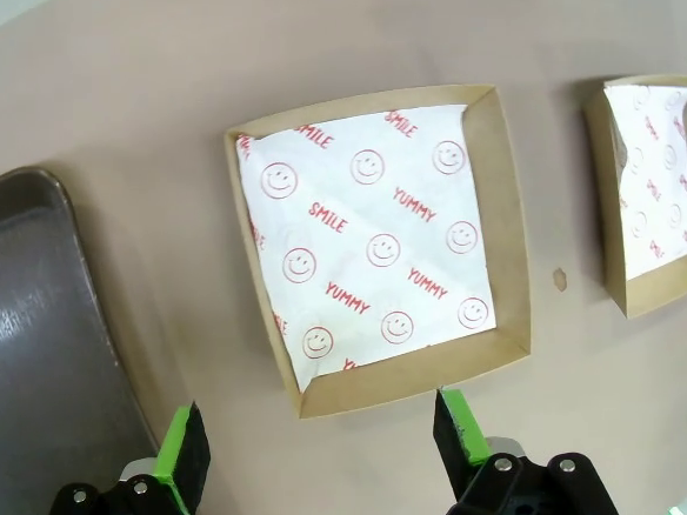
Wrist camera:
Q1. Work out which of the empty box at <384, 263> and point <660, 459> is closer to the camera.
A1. the empty box at <384, 263>

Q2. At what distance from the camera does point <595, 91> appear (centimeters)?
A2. 23.1 centimeters

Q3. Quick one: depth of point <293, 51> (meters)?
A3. 0.202 meters

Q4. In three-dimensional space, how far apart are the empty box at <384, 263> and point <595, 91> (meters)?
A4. 0.183 meters

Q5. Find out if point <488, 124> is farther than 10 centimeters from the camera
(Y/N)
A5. Y

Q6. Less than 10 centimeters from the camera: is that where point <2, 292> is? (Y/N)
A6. N

